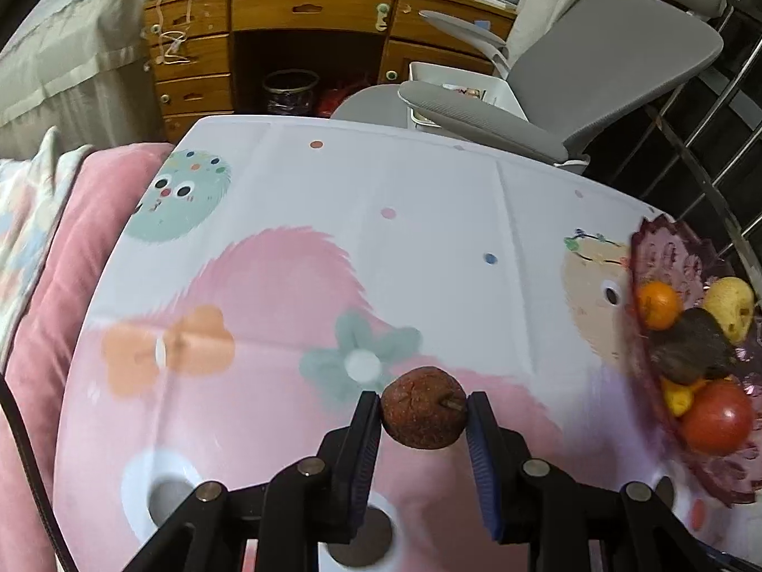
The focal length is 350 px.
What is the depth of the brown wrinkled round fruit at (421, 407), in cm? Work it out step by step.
Real span ≈ 2.7 cm
Endpoints: (382, 409), (466, 406)
Apparent span = √((466 - 382)² + (409 - 406)²) = 84 px
Depth = focal length · real span / apparent span = 350 · 2.7 / 84 = 11.3 cm
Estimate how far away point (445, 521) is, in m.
0.18
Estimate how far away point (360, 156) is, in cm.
29.9
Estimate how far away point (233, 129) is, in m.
0.29
